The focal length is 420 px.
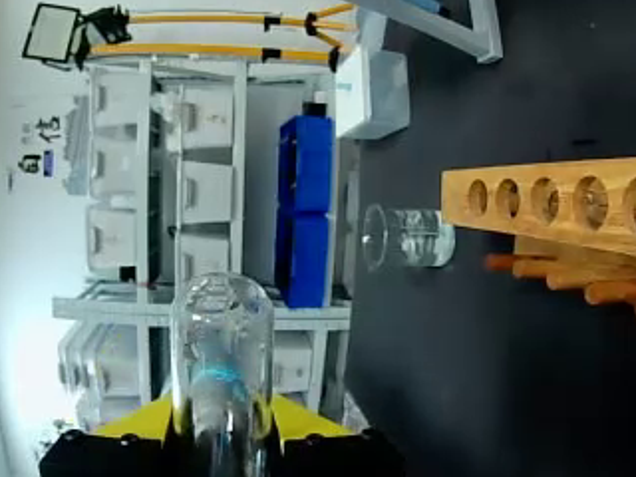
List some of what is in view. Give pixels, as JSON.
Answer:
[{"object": "beaker", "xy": [406, 239]}]

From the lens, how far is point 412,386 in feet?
1.60

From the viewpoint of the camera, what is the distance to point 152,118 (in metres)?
1.75

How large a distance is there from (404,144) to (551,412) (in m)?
0.38

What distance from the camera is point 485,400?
0.34 meters

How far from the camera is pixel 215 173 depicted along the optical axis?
5.562ft

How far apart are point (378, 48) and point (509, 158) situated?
26.2 cm

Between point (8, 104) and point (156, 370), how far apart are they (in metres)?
1.86

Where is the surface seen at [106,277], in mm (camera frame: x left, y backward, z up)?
(1178, -2134, -219)

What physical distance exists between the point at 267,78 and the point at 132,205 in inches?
39.25

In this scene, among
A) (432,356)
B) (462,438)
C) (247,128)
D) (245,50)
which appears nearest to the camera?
(462,438)

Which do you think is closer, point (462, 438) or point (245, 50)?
point (462, 438)

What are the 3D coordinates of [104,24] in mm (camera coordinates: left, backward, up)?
(960, -1619, 1039)

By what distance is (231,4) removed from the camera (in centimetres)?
216.2

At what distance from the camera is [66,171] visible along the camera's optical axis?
208.6 cm

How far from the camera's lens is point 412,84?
1.647 feet

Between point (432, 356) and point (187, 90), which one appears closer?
point (432, 356)

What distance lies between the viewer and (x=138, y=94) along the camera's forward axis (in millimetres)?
1644
